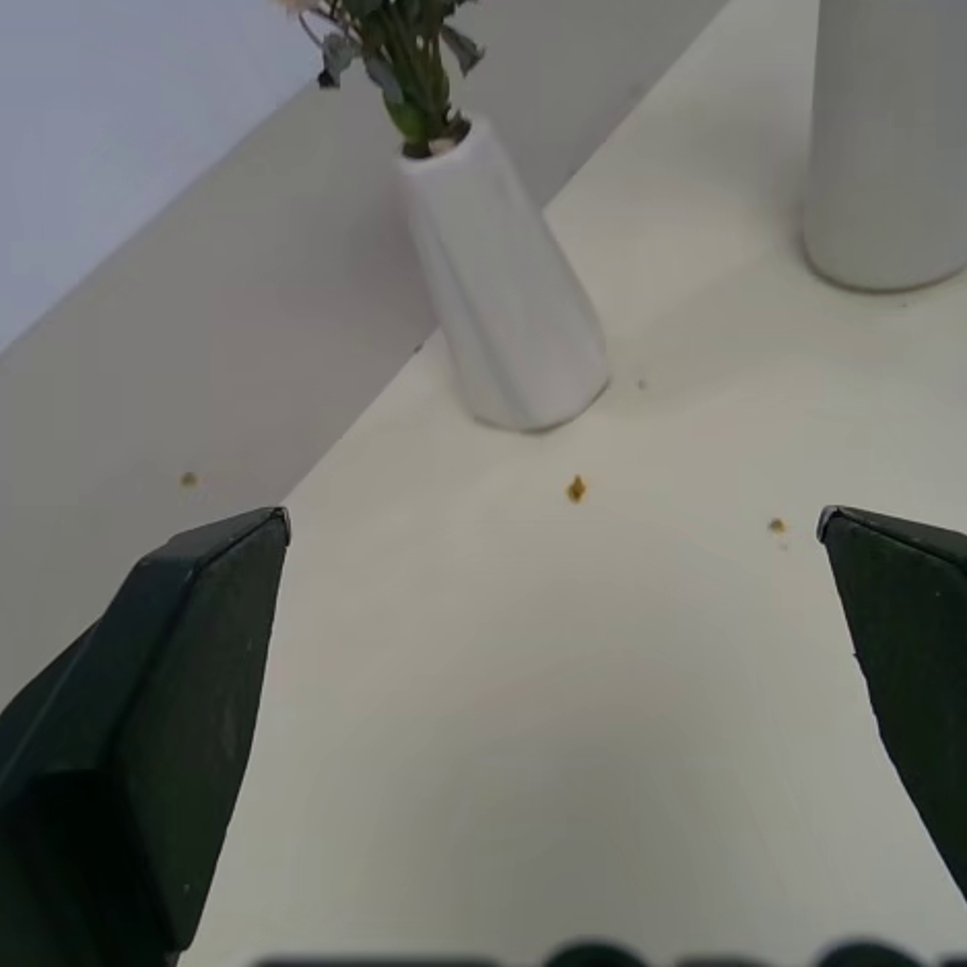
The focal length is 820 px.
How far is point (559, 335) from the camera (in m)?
0.371
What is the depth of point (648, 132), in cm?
53.4
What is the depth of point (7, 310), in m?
0.649
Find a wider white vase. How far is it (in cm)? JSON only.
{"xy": [522, 328], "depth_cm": 36.0}
